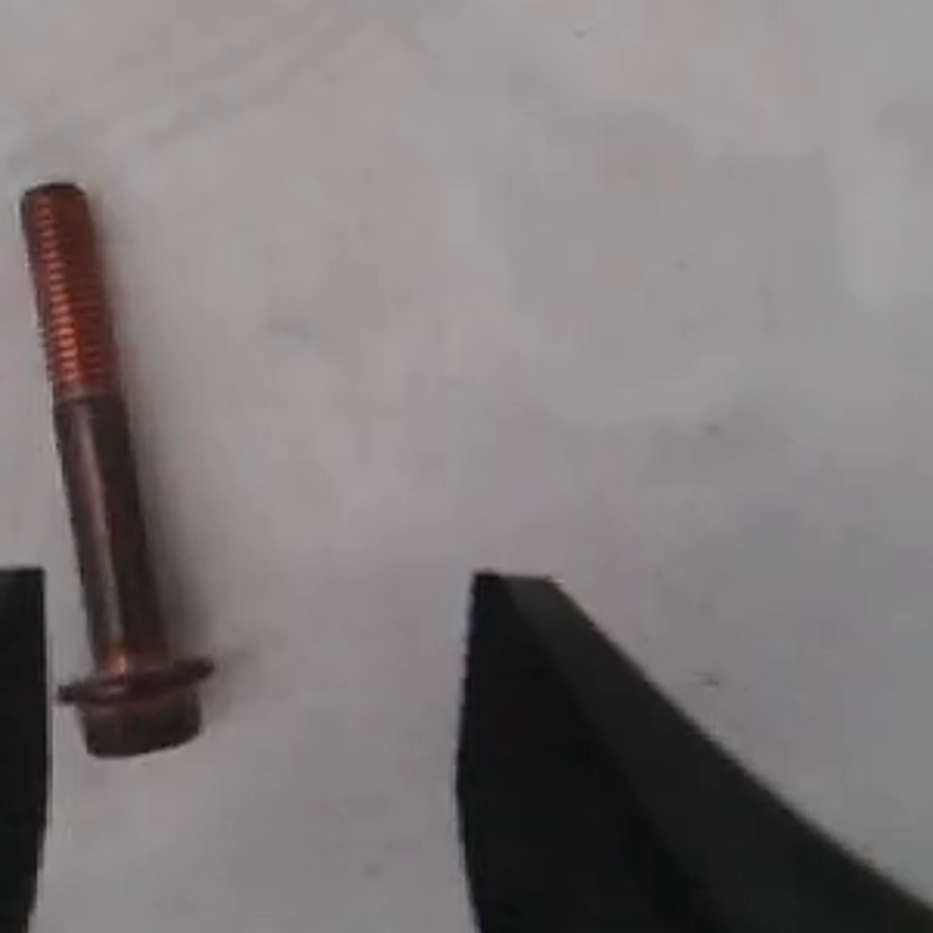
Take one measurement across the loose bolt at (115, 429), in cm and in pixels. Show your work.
Actual span ≈ 6.7 cm
Endpoints: (98, 223), (142, 754)
Span in pixels = √((142 − 98)² + (754 − 223)²) = 533 px
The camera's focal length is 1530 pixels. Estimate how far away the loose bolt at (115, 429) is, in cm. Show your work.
Distance = focal length × actual span / span in pixels = 1530 × 6.7 / 533 = 19.2 cm
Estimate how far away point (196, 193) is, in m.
0.200
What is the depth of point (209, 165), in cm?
20.1
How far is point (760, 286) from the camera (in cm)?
20.0
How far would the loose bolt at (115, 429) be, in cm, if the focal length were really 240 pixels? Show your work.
Distance = focal length × actual span / span in pixels = 240 × 6.7 / 533 = 3.0 cm
